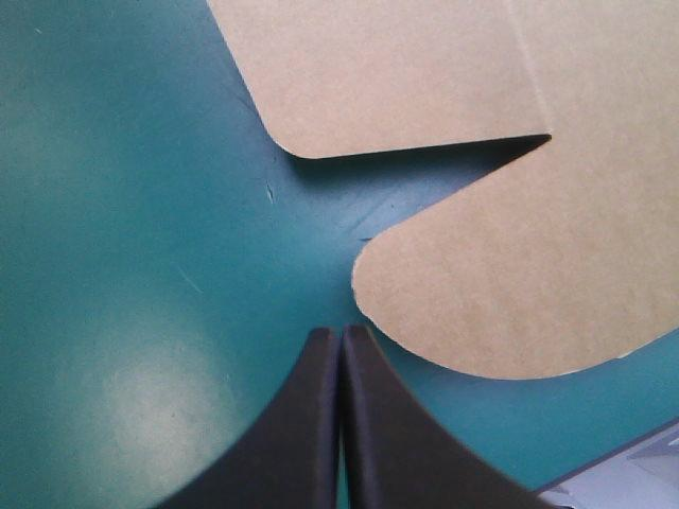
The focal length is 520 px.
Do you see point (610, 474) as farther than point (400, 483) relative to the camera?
Yes

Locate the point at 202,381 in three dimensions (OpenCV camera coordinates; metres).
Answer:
(-0.060, 0.069, 0.236)

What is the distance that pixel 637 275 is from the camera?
0.688 feet

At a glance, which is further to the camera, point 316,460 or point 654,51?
point 654,51

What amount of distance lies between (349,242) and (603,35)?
13.9 centimetres

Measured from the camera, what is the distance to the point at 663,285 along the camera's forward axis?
0.21m

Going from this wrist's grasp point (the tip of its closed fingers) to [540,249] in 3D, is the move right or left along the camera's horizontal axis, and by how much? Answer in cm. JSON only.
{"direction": "right", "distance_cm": 8.1}

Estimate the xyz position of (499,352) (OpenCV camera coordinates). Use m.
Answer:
(0.065, 0.049, 0.209)

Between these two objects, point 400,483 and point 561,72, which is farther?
point 561,72

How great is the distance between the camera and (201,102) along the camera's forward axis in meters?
0.25

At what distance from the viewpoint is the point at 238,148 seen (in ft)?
0.81

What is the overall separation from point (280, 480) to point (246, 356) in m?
0.18

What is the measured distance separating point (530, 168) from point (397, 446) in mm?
172

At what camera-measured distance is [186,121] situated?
0.815ft

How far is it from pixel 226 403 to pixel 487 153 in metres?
0.16

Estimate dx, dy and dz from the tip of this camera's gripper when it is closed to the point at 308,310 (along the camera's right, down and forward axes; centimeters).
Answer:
(-1.4, 0.5, 11.7)

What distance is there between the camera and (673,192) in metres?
0.21

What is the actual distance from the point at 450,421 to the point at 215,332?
11.1cm

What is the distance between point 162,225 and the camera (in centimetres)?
24.4

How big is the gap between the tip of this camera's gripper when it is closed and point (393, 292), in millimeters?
96

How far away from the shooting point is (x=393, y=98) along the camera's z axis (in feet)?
0.73

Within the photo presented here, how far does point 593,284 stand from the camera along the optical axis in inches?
8.27

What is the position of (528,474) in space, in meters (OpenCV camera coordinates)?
(0.082, 0.105, 0.226)

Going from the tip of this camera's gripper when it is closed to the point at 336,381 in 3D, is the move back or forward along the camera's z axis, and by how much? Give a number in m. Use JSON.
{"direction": "back", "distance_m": 0.026}

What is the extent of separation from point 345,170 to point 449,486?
190 millimetres
